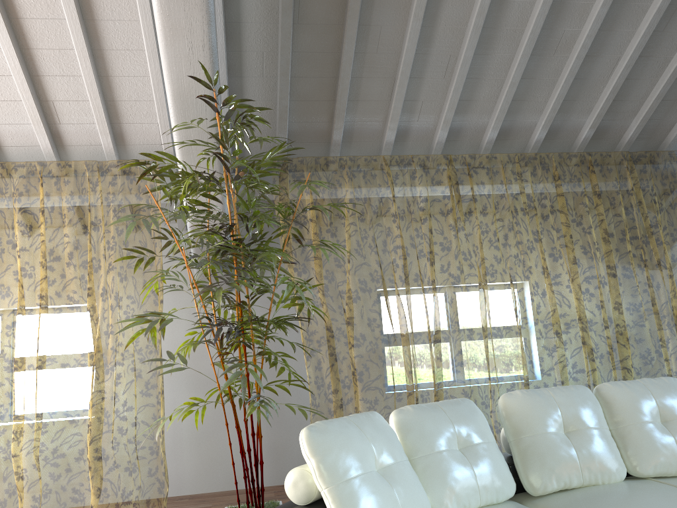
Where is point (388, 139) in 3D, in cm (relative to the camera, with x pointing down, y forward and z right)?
(-91, 465, 40)

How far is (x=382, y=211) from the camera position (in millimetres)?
10576

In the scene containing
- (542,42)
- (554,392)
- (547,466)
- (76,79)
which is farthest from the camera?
(542,42)

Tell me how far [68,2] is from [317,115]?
1.79 meters

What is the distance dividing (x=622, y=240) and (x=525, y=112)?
20.4ft

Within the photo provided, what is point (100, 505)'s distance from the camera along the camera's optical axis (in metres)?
10.1

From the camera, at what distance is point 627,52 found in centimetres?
432

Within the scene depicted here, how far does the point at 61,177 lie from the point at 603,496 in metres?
11.3

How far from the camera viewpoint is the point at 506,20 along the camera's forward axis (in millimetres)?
4006

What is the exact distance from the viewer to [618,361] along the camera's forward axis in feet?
29.8

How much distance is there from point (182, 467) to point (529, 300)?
6.50 metres

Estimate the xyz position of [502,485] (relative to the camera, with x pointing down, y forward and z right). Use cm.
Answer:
(92, 234, 66)

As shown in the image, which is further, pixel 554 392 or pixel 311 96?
pixel 311 96

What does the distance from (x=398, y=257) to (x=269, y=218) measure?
676 centimetres

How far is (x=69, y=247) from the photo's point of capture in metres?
11.4

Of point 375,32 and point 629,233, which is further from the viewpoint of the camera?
point 629,233

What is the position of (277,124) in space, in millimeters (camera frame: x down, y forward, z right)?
(-971, 4382, -457)

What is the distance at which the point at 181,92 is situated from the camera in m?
3.43

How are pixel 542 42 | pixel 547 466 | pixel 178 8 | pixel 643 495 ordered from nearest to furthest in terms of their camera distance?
pixel 643 495
pixel 547 466
pixel 178 8
pixel 542 42

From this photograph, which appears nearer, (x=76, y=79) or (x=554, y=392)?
(x=554, y=392)

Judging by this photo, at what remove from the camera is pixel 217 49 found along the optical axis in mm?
3471

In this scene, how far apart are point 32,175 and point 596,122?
34.8ft

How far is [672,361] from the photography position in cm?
875
